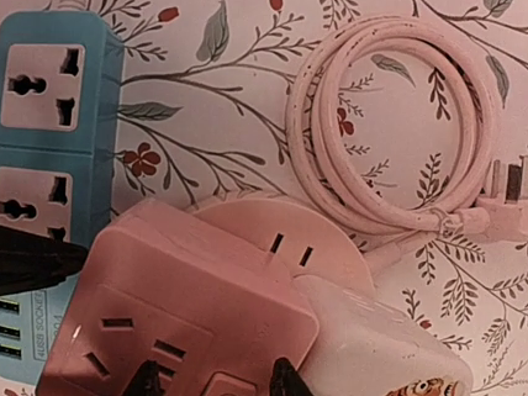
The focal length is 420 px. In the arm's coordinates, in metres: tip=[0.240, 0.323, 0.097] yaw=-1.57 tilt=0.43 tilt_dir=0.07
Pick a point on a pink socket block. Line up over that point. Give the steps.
Pink socket block: at (184, 299)
Where the gripper would land: (215, 377)
Gap right in the picture ≈ -0.006 m
Gap up in the picture ≈ 0.021 m
Picture right, in the arm's axes = (cos(yaw), sin(yaw)) = (cos(-1.57), sin(-1.57)) = (0.001, -1.000)
Picture up, in the arm's axes = (-sin(yaw), cos(yaw)) = (1.000, 0.001)
Move = gap right * picture right + gap up * picture up = -0.006 * (0.001, -1.000) + 0.021 * (1.000, 0.001) = (0.021, 0.006) m
Goal = tip + move = (0.240, 0.323) + (0.021, 0.006) = (0.261, 0.329) m
Length of the move = sqrt(0.021^2 + 0.006^2) = 0.022 m
Already lined up (within 0.02 m)? 0.022 >= 0.02, so no
